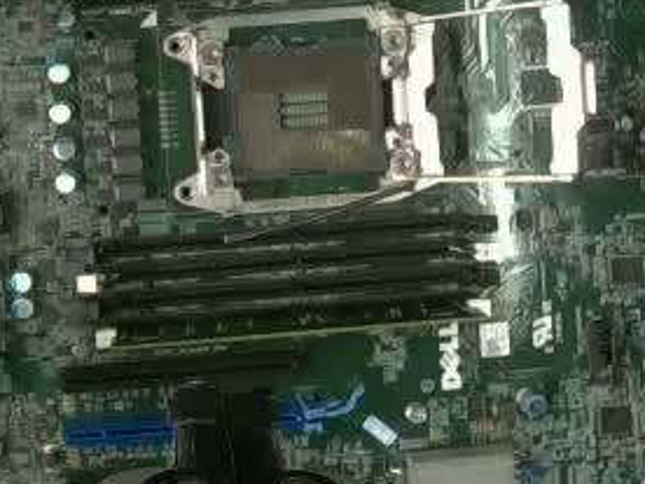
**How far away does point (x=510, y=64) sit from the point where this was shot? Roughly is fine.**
about 360 mm

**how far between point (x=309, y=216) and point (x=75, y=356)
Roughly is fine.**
about 104 mm

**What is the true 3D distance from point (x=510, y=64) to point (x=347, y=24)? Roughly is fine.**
about 64 mm

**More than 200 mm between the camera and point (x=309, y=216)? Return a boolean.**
true

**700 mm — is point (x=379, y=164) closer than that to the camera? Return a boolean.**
true

